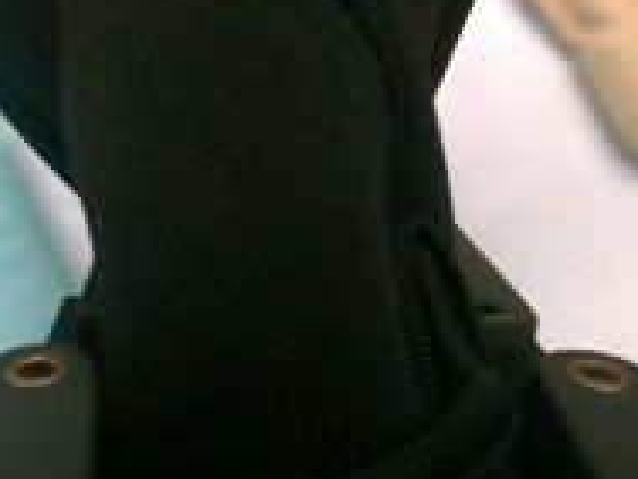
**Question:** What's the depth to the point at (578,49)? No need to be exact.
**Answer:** 11 inches.

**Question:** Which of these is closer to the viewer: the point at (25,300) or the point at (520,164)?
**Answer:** The point at (25,300).

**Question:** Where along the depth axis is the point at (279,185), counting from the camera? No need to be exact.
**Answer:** 3 inches.

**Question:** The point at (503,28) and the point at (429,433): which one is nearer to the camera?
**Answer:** The point at (429,433).

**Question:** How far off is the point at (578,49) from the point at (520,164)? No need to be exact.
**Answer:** 2 inches.

